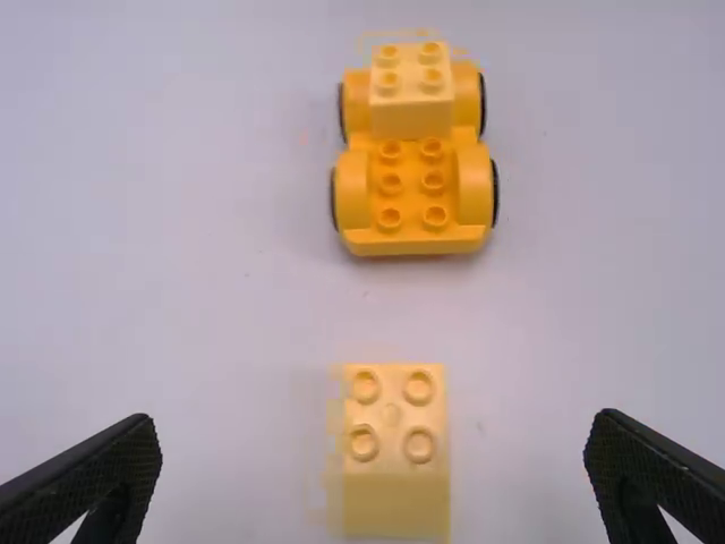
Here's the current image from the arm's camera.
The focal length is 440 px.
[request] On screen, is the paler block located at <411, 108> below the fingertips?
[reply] No.
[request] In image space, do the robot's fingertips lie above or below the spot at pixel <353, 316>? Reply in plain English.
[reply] In the picture, the robot's fingertips are below the spot at pixel <353, 316>.
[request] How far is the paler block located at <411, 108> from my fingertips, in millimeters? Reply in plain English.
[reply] The separation between the fingertips and the paler block located at <411, 108> measures 119 millimeters.
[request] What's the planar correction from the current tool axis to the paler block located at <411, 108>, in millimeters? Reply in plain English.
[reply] To center the paler block located at <411, 108> on the tool axis, the gripper moves 14 millimeters to the right and 57 millimeters up.
